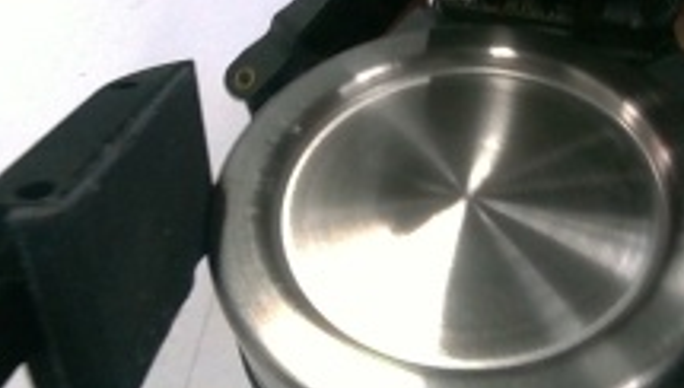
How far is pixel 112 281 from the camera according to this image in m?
0.078

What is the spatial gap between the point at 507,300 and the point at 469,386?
0.039 ft

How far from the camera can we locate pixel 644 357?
78 mm

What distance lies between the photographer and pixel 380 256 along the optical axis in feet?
0.299

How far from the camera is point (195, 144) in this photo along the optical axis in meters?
0.096

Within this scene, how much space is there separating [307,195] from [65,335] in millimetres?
37

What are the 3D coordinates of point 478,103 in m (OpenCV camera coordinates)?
(0.021, -0.014, 0.102)

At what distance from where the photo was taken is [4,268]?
0.072 meters

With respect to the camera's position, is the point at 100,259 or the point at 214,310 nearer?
the point at 100,259

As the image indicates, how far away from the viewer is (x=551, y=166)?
94 mm

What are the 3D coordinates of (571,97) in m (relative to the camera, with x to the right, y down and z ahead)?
(0.035, -0.015, 0.101)

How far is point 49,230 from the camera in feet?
0.225

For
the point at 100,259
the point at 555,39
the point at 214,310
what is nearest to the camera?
the point at 100,259

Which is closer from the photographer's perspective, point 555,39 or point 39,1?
point 555,39

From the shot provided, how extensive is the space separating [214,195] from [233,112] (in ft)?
0.756

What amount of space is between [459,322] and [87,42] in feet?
1.062

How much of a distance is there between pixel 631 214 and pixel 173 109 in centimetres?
6.1

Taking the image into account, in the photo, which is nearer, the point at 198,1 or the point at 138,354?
the point at 138,354

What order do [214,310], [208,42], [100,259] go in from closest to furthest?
[100,259]
[214,310]
[208,42]

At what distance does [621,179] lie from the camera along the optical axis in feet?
0.301

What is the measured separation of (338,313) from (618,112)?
50mm

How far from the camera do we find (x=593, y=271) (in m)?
0.085

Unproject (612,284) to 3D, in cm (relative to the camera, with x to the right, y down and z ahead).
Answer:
(3.4, 1.1, 8.3)
